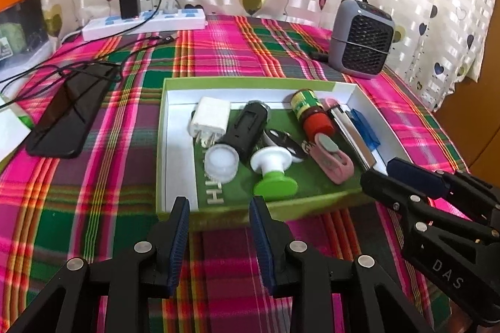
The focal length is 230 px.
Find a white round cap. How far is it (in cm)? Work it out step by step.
Pixel: (221, 159)
Edges: (218, 182), (223, 144)
Size in pixels = sqrt((223 - 218)^2 + (182 - 144)^2) = 38 px
Physical size: about 3.1 cm
Distance from the camera = focal length * physical size / size in pixels = 230 * 3.1 / 38 = 18.8 cm
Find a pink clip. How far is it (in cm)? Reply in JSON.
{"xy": [331, 157], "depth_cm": 18.6}
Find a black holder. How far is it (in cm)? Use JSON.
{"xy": [248, 129], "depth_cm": 19.8}
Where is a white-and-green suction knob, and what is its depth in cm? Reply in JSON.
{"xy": [272, 173], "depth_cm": 16.2}
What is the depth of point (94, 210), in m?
0.160
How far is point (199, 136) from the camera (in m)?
0.208
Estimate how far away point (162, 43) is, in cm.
35.7
